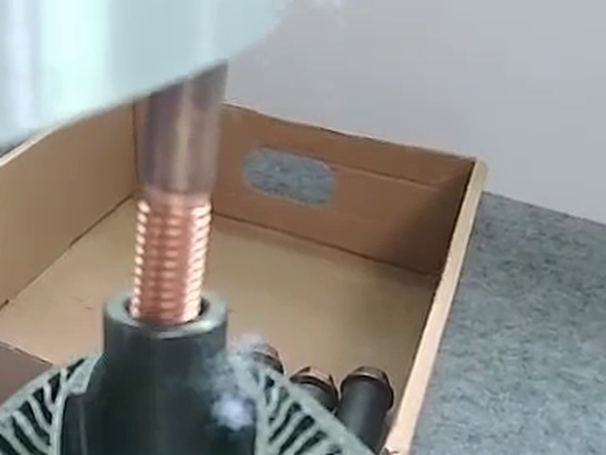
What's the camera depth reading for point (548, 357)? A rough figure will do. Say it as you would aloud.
fourteen inches
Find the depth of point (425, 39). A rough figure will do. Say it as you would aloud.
seventeen inches
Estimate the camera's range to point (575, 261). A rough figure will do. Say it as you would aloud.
sixteen inches
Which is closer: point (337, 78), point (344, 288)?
point (344, 288)
